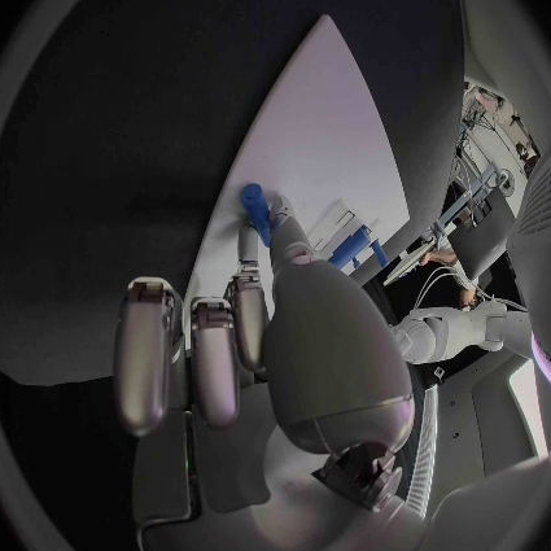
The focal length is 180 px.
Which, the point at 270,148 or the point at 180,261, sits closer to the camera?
the point at 270,148

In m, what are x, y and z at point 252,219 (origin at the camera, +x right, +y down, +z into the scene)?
(-0.016, -0.031, 0.117)

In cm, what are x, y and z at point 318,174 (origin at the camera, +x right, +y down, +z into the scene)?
(3.2, -6.2, 12.3)

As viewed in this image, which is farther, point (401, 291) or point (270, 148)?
point (401, 291)

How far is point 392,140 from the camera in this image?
4.84 inches

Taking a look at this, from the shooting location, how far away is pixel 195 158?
8.2 centimetres

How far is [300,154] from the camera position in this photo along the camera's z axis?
103 mm

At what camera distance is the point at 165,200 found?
0.298 feet

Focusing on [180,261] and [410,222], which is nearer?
[180,261]

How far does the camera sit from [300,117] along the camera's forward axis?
83 millimetres

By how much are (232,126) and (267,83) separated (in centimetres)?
2.5

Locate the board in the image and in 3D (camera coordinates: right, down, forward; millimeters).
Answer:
[326, 125], at (32, -77, 92)

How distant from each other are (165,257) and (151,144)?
0.247 ft

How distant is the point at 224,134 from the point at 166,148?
0.031 metres

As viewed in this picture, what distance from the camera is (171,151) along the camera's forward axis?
7.3 centimetres

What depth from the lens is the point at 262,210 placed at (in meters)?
0.111

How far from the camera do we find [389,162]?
0.145 m

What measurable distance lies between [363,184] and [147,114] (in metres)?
0.180
